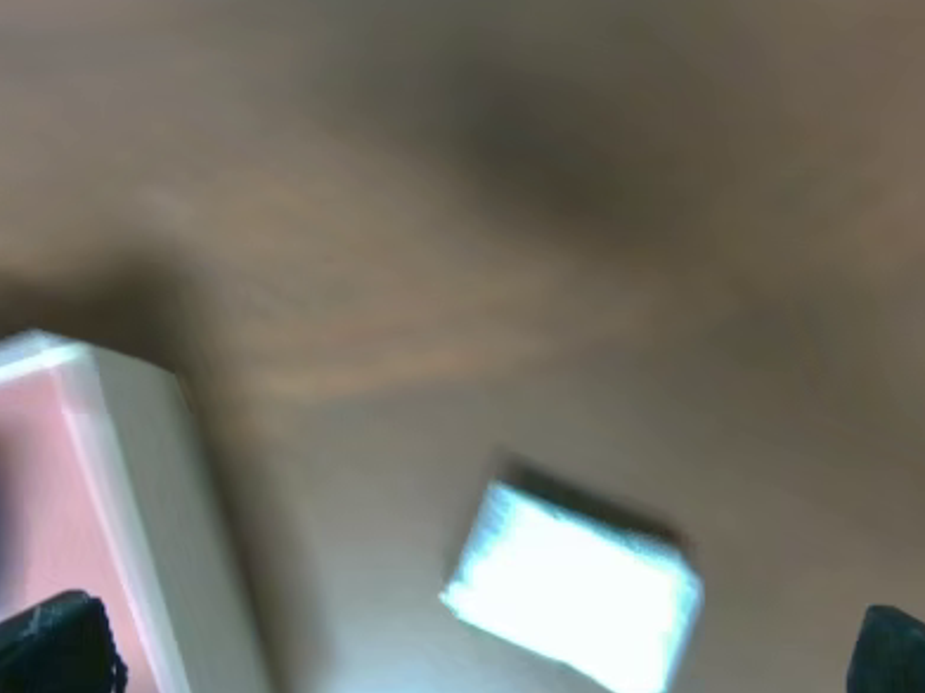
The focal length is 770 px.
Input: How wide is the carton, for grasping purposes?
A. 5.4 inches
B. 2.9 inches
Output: B.
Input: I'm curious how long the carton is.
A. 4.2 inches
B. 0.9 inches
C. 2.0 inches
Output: A.
